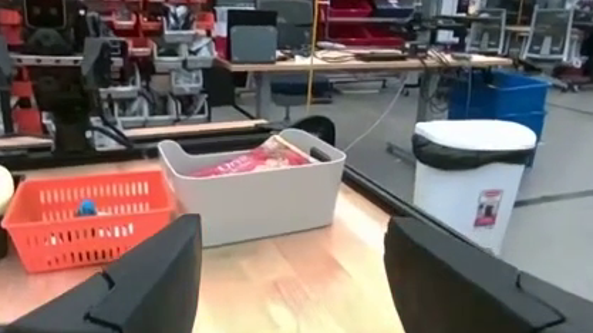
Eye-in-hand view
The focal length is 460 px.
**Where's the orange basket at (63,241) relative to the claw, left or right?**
left

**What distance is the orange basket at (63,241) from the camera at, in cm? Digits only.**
41.3

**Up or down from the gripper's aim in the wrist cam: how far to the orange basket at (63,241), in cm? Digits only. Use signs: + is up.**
-16.4

